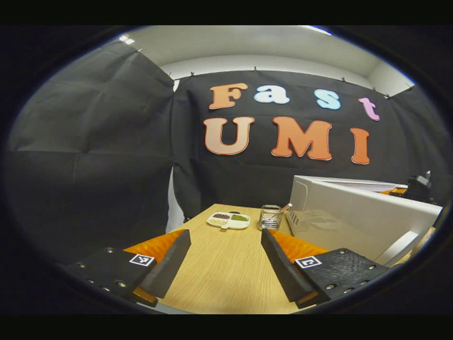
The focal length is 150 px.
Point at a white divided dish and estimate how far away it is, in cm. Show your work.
Position in the image: (228, 219)
Endpoints: (206, 221), (250, 221)
Size in pixels = 250 - 206 = 44 px
True size: about 19.0 cm
Depth = focal length * true size / size in pixels = 150 * 19.0 / 44 = 64.8 cm
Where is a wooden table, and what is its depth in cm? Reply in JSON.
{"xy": [228, 274], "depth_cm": 28.3}
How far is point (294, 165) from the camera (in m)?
0.842
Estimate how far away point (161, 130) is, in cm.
96.9
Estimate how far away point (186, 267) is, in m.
0.299
